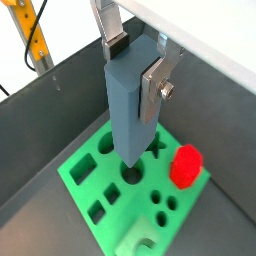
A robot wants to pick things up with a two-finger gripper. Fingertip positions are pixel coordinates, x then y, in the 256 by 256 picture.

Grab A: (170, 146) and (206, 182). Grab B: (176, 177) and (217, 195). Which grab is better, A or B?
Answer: A

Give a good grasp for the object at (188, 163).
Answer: [[168, 155], [200, 184]]

